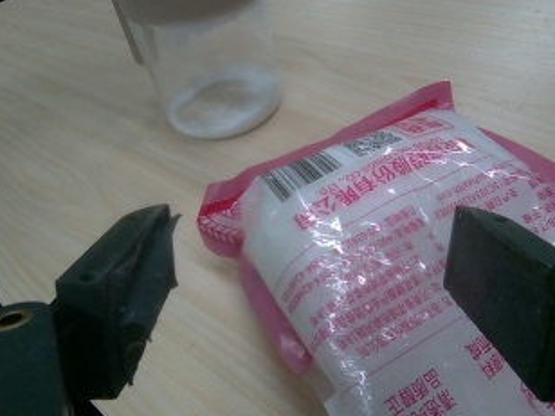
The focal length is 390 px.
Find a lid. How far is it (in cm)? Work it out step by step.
Pixel: (155, 4)
Edges: (118, 4), (242, 4)
Size in pixels = 242 - 118 = 124 px
Physical size ~ 6.4 cm
Distance = focal length * physical size / size in pixels = 390 * 6.4 / 124 = 20.1 cm
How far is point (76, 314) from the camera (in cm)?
6.4
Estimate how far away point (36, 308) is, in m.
0.063
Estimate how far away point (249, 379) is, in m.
0.147
